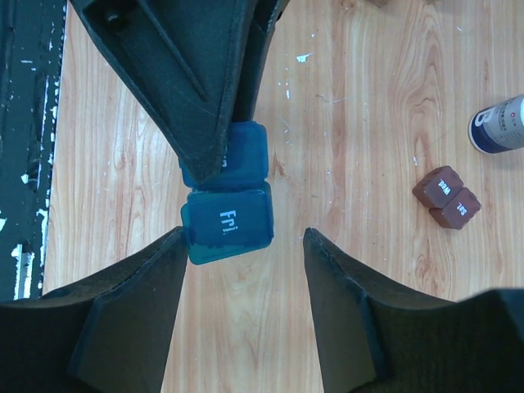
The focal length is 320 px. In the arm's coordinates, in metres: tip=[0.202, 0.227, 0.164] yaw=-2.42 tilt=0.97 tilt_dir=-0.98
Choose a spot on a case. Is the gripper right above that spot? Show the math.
Case: at (228, 214)
Going straight down, the gripper lands at: (245, 236)
Gap right in the picture ~ -0.008 m
Gap up in the picture ~ 0.010 m
Picture right, in the arm's axes = (cos(yaw), sin(yaw)) = (cos(-2.42), sin(-2.42)) = (-0.751, -0.661)
Picture up, in the arm's axes = (-sin(yaw), cos(yaw)) = (0.661, -0.751)
Move = gap right * picture right + gap up * picture up = -0.008 * (-0.751, -0.661) + 0.010 * (0.661, -0.751) = (0.013, -0.002) m
New position = tip + move = (0.202, 0.227) + (0.013, -0.002) = (0.215, 0.225) m
Distance to move = sqrt(0.013**2 + (-0.002)**2) = 0.013 m
Lined up (within 0.02 m)? 0.013 < 0.02, so yes
